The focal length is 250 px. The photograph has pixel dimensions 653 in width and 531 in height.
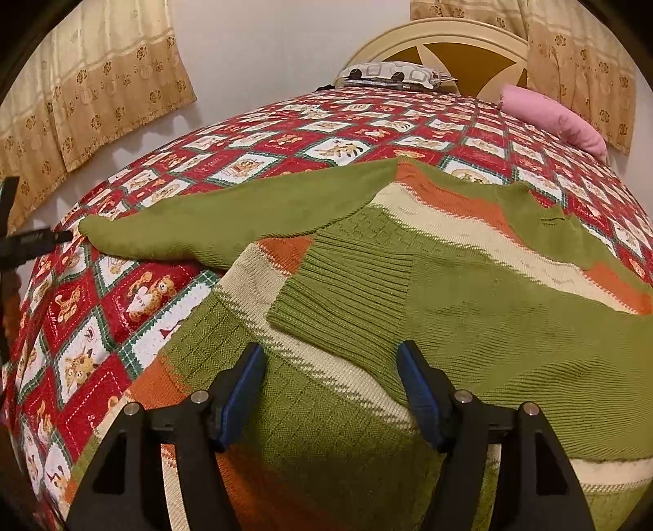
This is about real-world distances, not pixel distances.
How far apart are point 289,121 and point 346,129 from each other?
0.549 ft

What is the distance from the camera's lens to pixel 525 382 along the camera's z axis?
90 mm

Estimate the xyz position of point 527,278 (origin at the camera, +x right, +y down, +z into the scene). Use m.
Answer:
(0.134, -0.002, 0.130)

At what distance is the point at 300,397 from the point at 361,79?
5.030ft

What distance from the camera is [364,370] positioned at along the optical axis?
0.352ft

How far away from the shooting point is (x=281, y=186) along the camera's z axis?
0.240 meters

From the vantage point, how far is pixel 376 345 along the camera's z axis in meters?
0.114

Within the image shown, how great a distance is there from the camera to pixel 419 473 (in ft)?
0.249

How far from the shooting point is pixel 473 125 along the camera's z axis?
1.457 ft

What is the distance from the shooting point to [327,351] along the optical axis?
114mm

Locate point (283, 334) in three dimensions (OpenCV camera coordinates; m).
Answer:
(-0.023, 0.026, 0.121)

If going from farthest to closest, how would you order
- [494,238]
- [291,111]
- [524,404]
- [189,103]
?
[189,103] → [291,111] → [494,238] → [524,404]

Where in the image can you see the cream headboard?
[429,36]

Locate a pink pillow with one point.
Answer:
(559, 119)

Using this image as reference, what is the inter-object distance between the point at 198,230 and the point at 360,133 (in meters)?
0.312

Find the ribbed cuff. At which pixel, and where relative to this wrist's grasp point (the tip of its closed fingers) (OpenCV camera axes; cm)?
(338, 281), offset (0.4, -3.7, 1.1)

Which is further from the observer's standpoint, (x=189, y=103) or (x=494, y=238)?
(x=189, y=103)

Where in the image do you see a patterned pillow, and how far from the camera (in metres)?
(391, 75), 0.949 metres

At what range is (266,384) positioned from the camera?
4.05 inches

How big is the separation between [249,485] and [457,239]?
19.1 cm

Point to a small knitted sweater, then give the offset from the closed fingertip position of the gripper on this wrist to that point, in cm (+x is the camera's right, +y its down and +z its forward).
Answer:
(469,286), offset (8.2, -3.4, 0.3)

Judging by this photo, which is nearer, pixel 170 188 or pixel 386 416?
pixel 386 416
